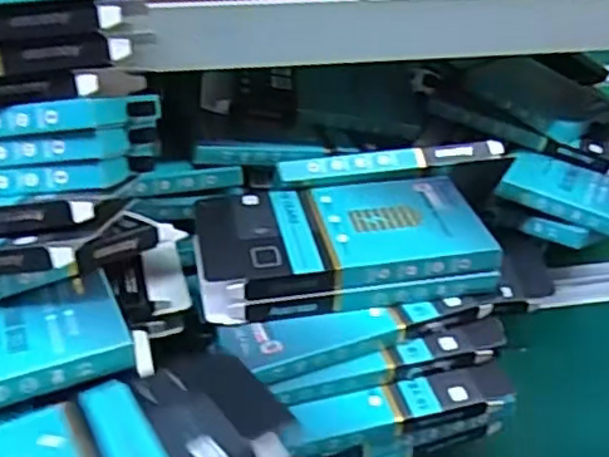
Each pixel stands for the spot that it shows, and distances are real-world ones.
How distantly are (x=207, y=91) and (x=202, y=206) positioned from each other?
0.125 meters

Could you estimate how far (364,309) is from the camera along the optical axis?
0.370 metres

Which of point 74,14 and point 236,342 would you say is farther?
point 236,342

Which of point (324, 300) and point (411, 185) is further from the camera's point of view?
point (411, 185)

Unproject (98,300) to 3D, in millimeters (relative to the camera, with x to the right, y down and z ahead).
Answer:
(-94, 33, 328)

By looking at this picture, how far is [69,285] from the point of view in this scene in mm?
342

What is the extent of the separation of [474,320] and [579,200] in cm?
14.4

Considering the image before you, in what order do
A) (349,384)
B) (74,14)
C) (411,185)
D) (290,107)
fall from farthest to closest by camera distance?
(290,107)
(411,185)
(349,384)
(74,14)

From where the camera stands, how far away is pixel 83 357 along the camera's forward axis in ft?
0.957

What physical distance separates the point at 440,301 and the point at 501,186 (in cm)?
13.3

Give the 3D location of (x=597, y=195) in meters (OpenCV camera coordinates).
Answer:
(0.193, -0.022, 0.478)

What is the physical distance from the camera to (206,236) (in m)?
0.371

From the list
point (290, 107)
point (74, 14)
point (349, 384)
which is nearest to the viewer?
point (74, 14)

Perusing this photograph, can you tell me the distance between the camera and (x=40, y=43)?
1.003 ft

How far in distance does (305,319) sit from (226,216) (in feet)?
0.233

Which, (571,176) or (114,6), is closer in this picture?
(114,6)

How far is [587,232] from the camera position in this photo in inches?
18.46

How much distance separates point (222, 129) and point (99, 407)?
239 millimetres

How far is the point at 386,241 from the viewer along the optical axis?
37.4 centimetres

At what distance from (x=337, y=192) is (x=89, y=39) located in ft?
0.534

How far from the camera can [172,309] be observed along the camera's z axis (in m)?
0.371

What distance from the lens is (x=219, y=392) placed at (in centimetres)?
26.1

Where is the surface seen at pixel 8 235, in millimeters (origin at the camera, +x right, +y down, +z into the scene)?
(-130, 3, 315)
